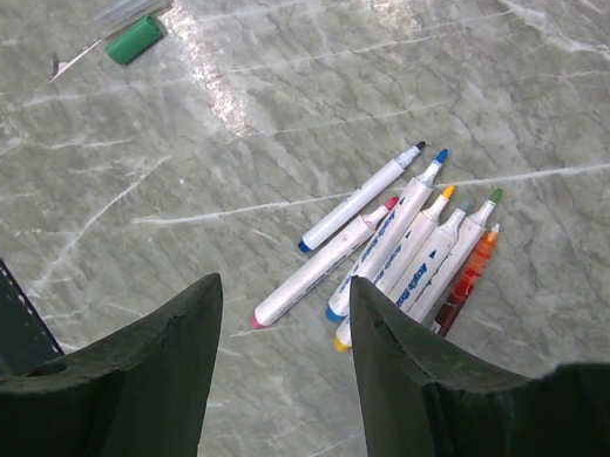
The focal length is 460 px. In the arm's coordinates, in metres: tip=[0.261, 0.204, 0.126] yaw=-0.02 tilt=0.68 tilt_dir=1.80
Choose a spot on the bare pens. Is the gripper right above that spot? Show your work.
Bare pens: at (408, 244)
Going straight down, the gripper lands at: (330, 222)
Offset right in the picture ≈ 0.042 m
Offset up in the picture ≈ -0.009 m
Picture right, in the arm's axes = (cos(yaw), sin(yaw)) = (cos(-0.02), sin(-0.02)) = (1.000, -0.020)
Picture up, in the arm's axes = (-sin(yaw), cos(yaw)) = (0.020, 1.000)
Move = offset right · picture right + offset up · picture up = 0.042 · (1.000, -0.020) + (-0.009) · (0.020, 1.000) = (0.042, -0.010) m
New position = tip + move = (0.261, 0.204) + (0.042, -0.010) = (0.303, 0.194) m
Distance to move = √(0.042² + (-0.010)²) = 0.043 m
Lined up (within 0.02 m)? 0.043 ≥ 0.02, so no
